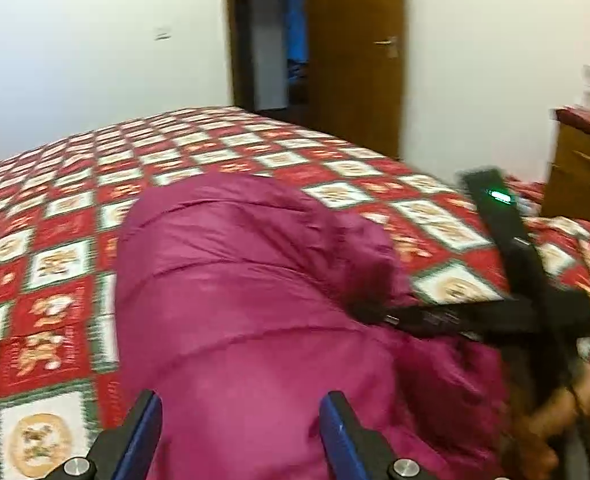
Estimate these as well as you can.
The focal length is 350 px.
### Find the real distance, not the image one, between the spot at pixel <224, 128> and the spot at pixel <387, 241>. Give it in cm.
70.4

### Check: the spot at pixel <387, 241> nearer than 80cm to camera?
Yes.

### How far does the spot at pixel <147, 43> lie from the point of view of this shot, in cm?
181.3

